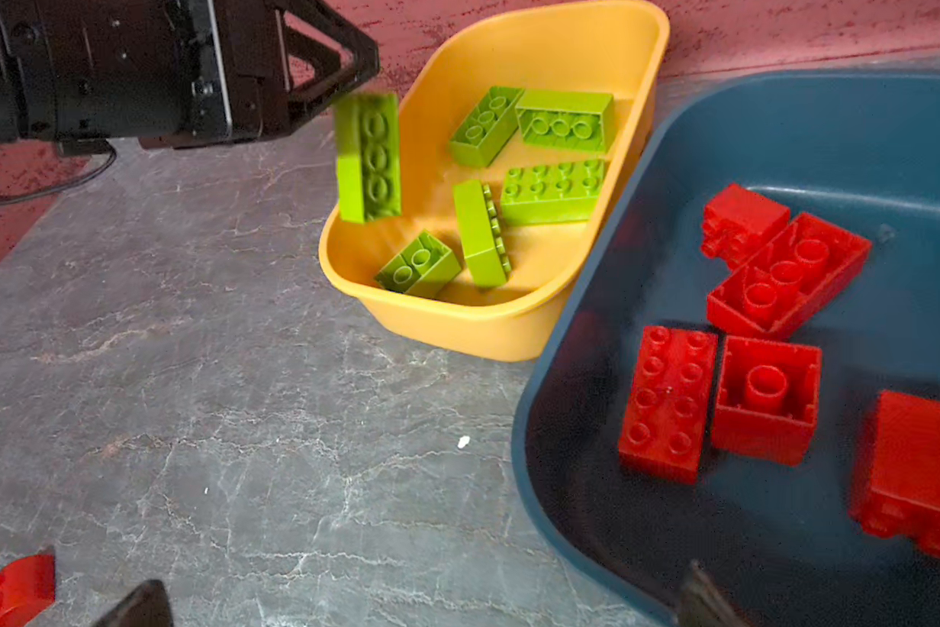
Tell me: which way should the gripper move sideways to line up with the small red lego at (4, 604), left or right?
left
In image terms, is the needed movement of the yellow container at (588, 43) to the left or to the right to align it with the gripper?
left
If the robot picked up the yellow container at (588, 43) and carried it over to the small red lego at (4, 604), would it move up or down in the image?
down
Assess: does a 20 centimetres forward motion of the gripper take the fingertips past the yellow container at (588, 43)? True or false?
False.
